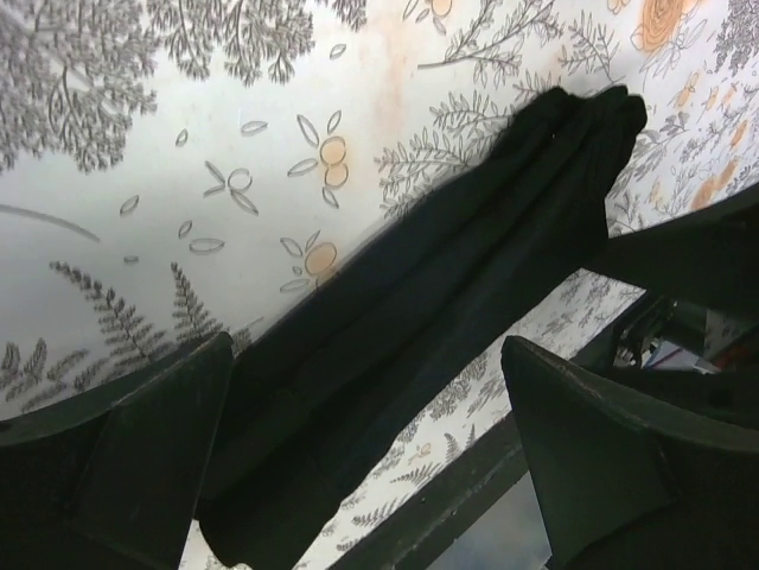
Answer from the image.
Input: How far from the tips of my gripper is the dark fabric seen at x=327, y=388?
[A] 30 mm [B] 130 mm [C] 62 mm
Output: A
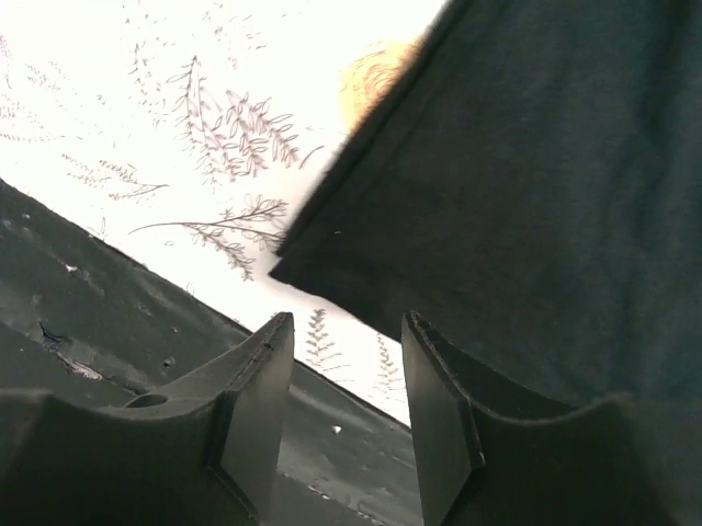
Input: How far from the tips of my gripper is the black fabric seen at x=516, y=197?
[A] 361 mm [B] 220 mm [C] 134 mm [D] 81 mm
Output: D
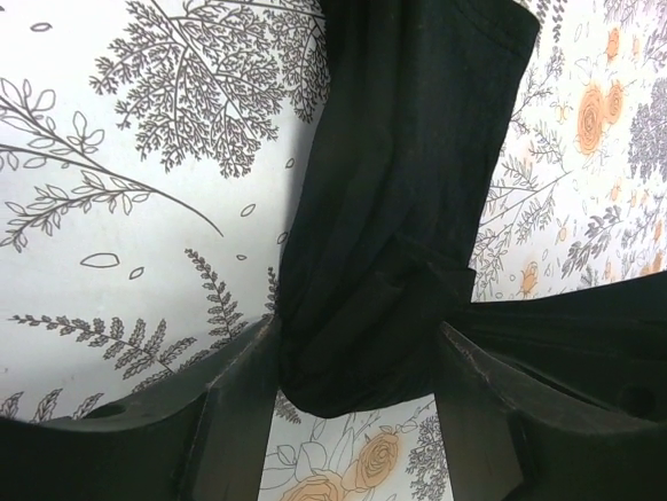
Input: How far from the tips of my gripper is the black fabric seen at x=426, y=70?
[A] 92 mm [B] 26 mm [C] 49 mm [D] 14 mm
Output: A
